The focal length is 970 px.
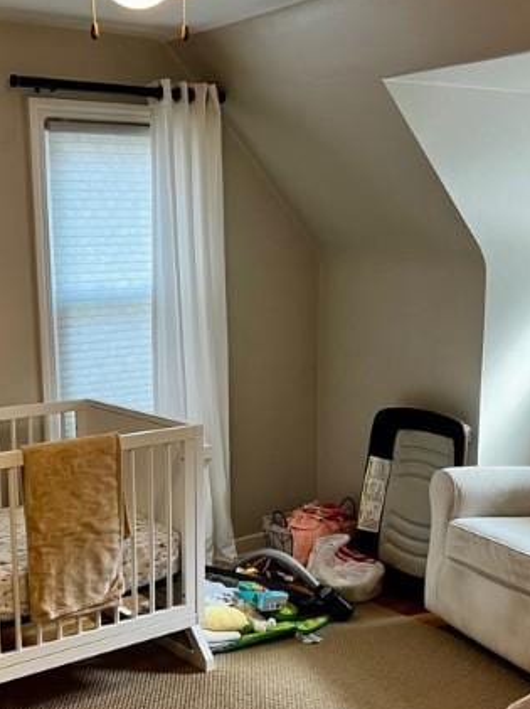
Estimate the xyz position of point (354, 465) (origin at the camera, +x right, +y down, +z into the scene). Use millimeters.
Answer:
(421, 529, 4620)

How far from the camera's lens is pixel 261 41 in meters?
3.83

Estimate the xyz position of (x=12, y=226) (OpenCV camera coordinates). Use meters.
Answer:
(-0.98, -0.50, 3.76)

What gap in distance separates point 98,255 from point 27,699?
1.81 m

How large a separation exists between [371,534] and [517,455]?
70cm

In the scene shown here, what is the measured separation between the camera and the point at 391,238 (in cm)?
428

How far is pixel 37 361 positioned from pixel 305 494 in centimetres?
161

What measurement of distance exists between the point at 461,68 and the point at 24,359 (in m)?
1.92

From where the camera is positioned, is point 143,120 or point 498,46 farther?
point 143,120

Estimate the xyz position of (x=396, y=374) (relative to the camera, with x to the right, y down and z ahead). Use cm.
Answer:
(58, 9, 438)

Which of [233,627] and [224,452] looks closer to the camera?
[233,627]

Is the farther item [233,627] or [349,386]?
[349,386]

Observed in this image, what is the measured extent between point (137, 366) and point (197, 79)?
49.8 inches

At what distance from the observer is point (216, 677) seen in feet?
10.7

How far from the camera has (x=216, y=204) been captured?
4.21 meters

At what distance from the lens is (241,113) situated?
168 inches

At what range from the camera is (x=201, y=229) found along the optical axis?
4.16 m

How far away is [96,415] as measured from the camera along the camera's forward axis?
367 centimetres

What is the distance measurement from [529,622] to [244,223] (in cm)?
215

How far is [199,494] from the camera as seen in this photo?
3240 millimetres

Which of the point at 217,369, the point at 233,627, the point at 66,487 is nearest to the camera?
the point at 66,487

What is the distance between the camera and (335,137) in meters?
4.01

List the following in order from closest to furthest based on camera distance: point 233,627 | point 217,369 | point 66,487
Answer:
point 66,487
point 233,627
point 217,369
